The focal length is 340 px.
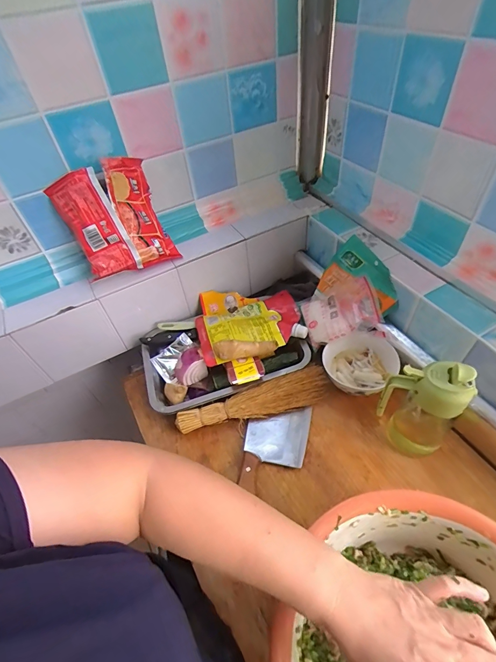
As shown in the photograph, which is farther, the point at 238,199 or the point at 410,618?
the point at 238,199

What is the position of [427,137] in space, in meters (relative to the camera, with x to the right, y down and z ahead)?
(0.270, -0.292, 0.511)

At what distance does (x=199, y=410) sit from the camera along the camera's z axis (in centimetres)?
57.8

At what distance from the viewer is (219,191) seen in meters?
0.700

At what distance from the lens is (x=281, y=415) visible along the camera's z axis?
1.929ft

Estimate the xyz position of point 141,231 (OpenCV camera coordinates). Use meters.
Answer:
(-0.190, -0.177, 0.603)

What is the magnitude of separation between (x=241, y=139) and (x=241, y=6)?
0.188 m

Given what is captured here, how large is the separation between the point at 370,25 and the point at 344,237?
312 mm

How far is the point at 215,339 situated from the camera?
2.080ft

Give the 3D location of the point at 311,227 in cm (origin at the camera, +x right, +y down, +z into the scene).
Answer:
(13.3, -21.7, 71.5)

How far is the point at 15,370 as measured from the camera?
2.010 feet

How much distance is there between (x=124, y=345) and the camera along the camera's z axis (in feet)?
2.272

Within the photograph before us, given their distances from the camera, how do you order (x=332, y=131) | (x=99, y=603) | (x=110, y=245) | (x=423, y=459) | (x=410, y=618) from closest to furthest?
(x=99, y=603) → (x=410, y=618) → (x=423, y=459) → (x=110, y=245) → (x=332, y=131)

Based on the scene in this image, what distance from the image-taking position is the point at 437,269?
0.548 m

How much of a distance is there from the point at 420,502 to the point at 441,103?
52.6 centimetres

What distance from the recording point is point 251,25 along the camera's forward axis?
0.542 metres

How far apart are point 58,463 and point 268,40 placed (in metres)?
0.689

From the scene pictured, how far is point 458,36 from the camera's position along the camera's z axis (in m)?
0.418

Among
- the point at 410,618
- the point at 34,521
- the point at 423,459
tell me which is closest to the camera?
the point at 34,521

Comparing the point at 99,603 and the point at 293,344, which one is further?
the point at 293,344

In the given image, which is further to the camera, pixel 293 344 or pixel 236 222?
pixel 236 222

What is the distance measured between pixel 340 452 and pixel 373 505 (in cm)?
14.7

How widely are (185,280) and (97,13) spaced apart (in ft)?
1.286
